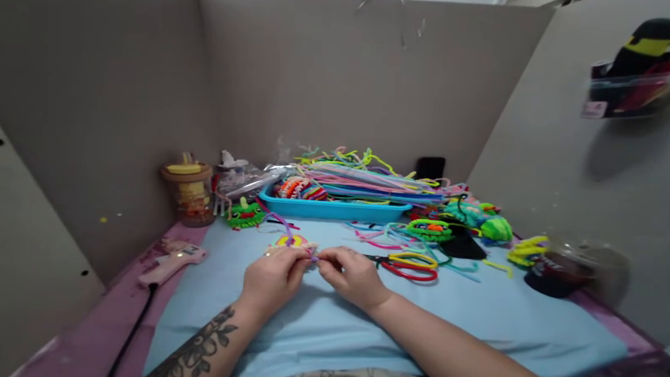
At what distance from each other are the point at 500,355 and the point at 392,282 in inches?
7.02

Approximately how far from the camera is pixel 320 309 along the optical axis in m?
0.36

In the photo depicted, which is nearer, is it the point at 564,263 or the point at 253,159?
the point at 564,263

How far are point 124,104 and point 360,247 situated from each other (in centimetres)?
64.9

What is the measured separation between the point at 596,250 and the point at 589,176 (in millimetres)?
173

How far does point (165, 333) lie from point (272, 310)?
0.14m

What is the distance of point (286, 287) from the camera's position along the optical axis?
326mm

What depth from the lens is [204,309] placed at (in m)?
0.35

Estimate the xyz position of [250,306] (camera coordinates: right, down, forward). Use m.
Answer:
(-0.104, 0.193, 0.305)

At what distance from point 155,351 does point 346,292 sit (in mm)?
251

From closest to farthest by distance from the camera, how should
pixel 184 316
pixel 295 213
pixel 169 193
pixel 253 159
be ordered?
pixel 184 316, pixel 169 193, pixel 295 213, pixel 253 159

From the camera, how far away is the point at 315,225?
1.977ft

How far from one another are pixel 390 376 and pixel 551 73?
796mm

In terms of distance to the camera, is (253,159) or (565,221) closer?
(565,221)

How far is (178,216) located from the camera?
544 millimetres

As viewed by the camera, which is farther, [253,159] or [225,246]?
[253,159]

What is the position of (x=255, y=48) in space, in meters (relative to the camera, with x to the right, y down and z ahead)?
(-0.196, -0.455, 0.645)

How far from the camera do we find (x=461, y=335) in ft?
1.03

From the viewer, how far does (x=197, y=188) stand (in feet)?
1.65

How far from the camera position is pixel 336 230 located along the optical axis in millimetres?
592

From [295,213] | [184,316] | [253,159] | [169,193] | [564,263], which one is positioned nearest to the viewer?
[184,316]

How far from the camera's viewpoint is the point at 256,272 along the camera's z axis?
1.094 feet

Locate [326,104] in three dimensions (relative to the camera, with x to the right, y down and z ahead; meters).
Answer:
(-0.025, -0.311, 0.741)
